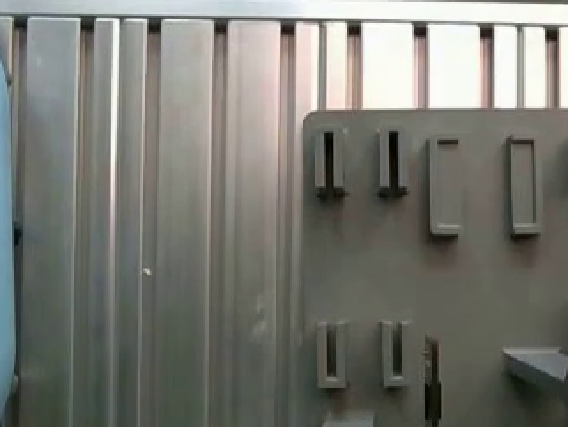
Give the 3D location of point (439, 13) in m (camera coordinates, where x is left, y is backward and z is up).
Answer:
(-0.093, -0.422, 0.119)

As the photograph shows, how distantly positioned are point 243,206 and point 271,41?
0.325 ft

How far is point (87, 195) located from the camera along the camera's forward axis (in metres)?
0.434

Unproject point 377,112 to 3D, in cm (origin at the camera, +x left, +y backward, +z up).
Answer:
(-5.5, -41.2, 5.8)

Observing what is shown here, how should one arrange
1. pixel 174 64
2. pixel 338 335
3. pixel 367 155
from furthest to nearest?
pixel 174 64 → pixel 367 155 → pixel 338 335

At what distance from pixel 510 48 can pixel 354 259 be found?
0.157 m

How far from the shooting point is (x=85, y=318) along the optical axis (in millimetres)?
426

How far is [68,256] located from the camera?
1.411 feet

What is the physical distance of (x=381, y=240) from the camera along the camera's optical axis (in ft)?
1.325

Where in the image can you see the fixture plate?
(485, 291)

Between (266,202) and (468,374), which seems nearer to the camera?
(468,374)

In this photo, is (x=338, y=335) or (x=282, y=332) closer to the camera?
(x=338, y=335)

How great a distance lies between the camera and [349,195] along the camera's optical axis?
0.409m

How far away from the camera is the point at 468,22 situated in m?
0.420

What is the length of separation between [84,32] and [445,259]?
25.4cm

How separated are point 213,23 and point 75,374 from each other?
22.2 centimetres

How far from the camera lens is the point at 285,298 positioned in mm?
413

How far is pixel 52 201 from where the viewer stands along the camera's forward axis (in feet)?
1.425
